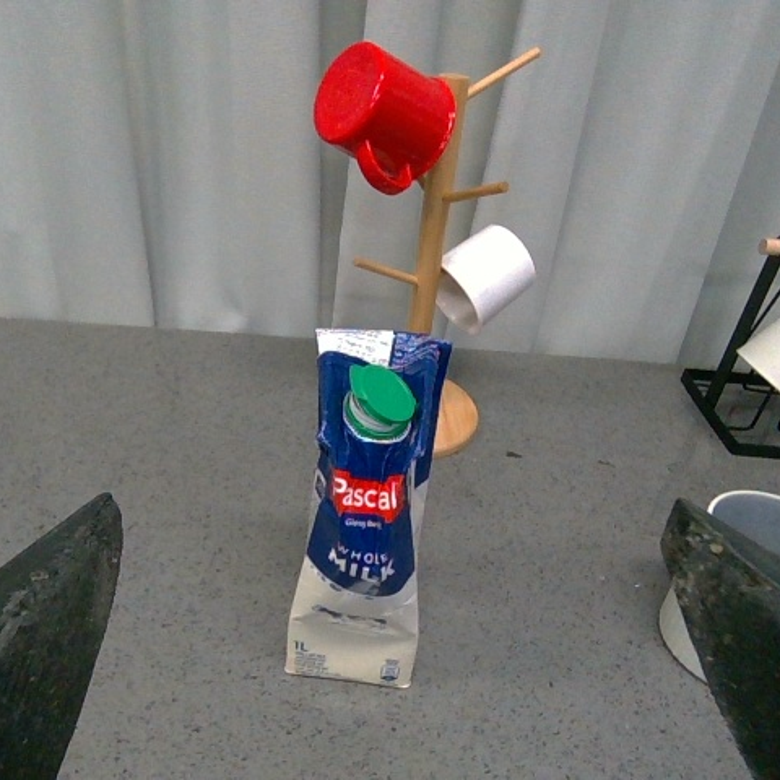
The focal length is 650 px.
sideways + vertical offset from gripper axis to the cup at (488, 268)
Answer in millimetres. right 117 millimetres, down 100 millimetres
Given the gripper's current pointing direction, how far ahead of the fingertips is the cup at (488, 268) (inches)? approx. 16.5 inches
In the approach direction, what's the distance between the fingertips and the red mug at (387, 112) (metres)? approx. 0.355 metres
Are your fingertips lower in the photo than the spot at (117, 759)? no
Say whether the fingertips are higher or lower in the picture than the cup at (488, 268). lower
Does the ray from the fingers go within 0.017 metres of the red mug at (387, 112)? no
